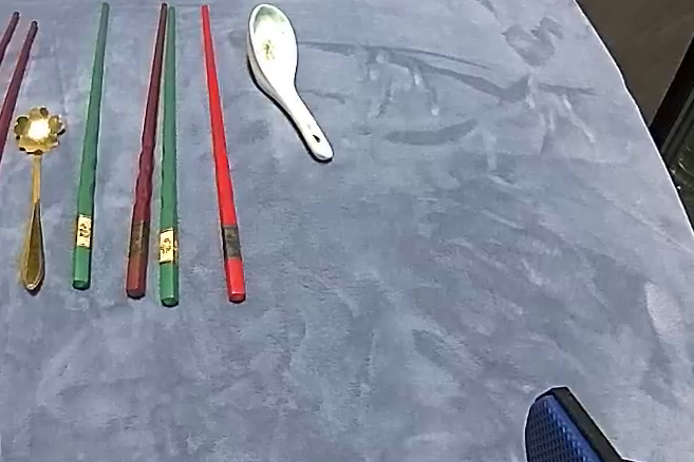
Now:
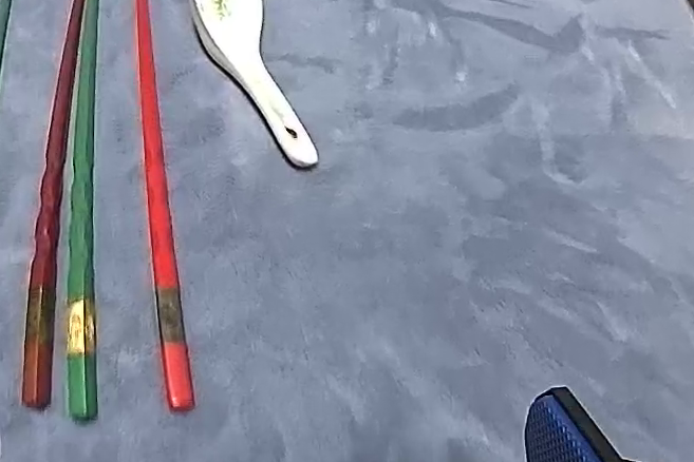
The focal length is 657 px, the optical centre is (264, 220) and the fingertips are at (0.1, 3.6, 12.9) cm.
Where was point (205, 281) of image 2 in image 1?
[254, 225]
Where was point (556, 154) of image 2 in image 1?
[497, 166]
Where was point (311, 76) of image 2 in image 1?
[328, 104]
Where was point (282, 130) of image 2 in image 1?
[310, 136]
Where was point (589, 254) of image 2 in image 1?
[517, 229]
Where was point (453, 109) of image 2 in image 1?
[426, 132]
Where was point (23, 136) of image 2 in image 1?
[122, 127]
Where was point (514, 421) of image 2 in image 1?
[460, 325]
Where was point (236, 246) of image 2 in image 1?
[275, 206]
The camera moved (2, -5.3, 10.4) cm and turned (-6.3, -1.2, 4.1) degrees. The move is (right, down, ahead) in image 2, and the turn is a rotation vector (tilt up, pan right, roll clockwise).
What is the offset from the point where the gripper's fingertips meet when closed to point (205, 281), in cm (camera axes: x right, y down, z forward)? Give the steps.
In image 1: (254, 225)
Lens distortion: small
Without the rotation = (254, 225) rotated by (6.3, 1.2, -4.1) degrees = (266, 153)
Parallax in y = 153 - 281 = -128 px
Pixels from centre = 153 - 220 = -67 px
Depth = (focal length * move down - pixels from centre * move ahead) / parallax = (657 * (-5.3) - (-67) * 10.4) / (-128) = (-3482.1 - (-696.8)) / (-128) = -2785.3 / (-128) = 21.8 cm
Right of the camera = (x - centre x) * depth / focal length = (205 - 264) * 21.8 / 657 = -2.0 cm
Down from the camera = (y - centre y) * depth / focal length = (281 - 220) * 21.8 / 657 = 2.0 cm
Offset = (right, down, depth) - fingertips = (-2.0, 2.0, 21.8) - (0.1, 3.6, 12.9) = (-2.1, -1.6, 8.9) cm
Between the fingers? no
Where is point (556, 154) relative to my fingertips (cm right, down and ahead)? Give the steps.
In image 1: (497, 166)
Lens distortion: significant, but it mostly cancels in the depth
Without the rotation = (497, 166) rotated by (6.3, 1.2, -4.1) degrees = (509, 74)
Parallax in y = 74 - 154 = -80 px
Pixels from centre = 74 - 220 = -146 px
Depth = (focal length * move down - pixels from centre * move ahead) / parallax = (657 * (-5.3) - (-146) * 10.4) / (-80) = (-3482.1 - (-1518.4)) / (-80) = -1963.7 / (-80) = 24.5 cm
Right of the camera: about 11.8 cm
Down from the camera: about -2.7 cm
Offset = (right, down, depth) - fingertips = (11.8, -2.7, 24.5) - (0.1, 3.6, 12.9) = (11.7, -6.3, 11.6) cm
Between the fingers? no
